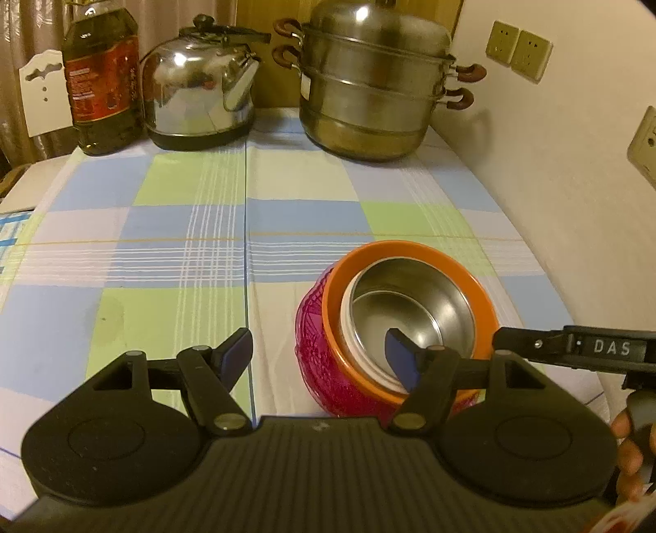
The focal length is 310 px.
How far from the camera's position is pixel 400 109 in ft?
1.419

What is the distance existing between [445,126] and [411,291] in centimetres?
57.4

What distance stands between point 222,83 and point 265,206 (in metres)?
0.234

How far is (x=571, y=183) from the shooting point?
348 mm

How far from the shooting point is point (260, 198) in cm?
43.1

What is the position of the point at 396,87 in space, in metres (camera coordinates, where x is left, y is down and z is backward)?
(-0.116, -0.262, -0.404)

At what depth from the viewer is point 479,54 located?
1.593 feet

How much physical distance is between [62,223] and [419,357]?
502 mm

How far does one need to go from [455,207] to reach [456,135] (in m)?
0.267

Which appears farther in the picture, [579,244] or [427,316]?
[579,244]

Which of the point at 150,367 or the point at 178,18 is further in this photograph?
the point at 178,18

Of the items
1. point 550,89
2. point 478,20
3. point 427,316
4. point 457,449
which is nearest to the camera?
point 457,449

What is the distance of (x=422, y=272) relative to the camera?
26.0 cm

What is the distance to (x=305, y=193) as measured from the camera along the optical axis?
1.472 ft

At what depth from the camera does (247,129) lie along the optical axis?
542 millimetres

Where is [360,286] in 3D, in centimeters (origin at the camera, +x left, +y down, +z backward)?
(-3.3, 2.2, -25.0)

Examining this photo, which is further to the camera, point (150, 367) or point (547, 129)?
point (547, 129)

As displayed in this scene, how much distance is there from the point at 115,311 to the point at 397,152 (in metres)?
0.491

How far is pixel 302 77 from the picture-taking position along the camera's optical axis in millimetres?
477

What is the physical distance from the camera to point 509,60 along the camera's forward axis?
1.348ft

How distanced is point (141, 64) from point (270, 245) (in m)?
0.454

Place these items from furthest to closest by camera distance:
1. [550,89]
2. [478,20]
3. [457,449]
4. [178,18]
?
[178,18] → [478,20] → [550,89] → [457,449]

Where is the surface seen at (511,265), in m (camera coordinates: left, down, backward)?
(-0.293, 0.011, -0.406)
